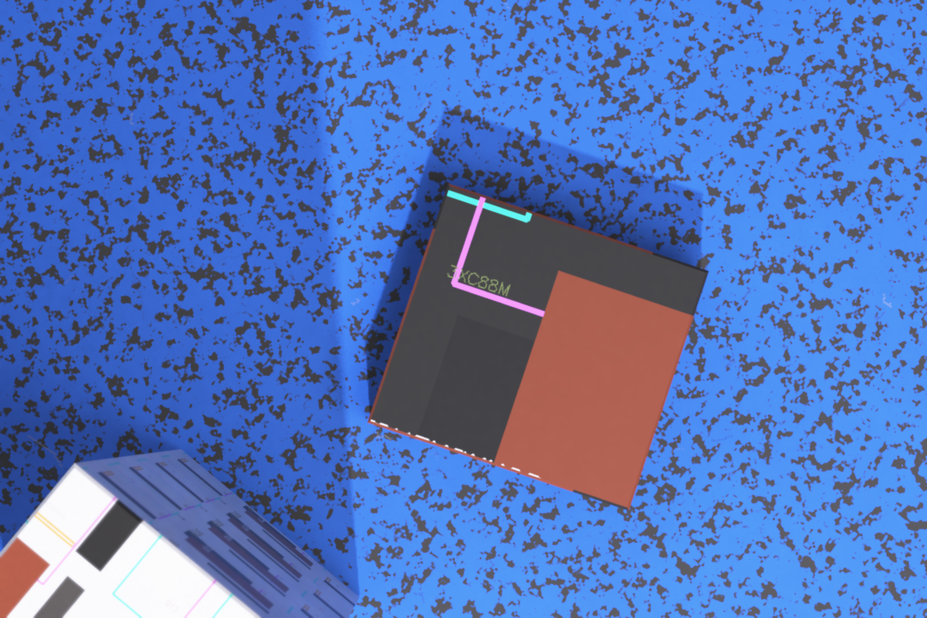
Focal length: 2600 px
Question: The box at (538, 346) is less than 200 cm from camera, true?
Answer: Yes

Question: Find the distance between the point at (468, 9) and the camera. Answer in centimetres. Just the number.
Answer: 78.8

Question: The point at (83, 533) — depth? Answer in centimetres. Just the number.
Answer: 56.4

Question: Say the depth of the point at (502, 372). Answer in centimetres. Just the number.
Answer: 75.6

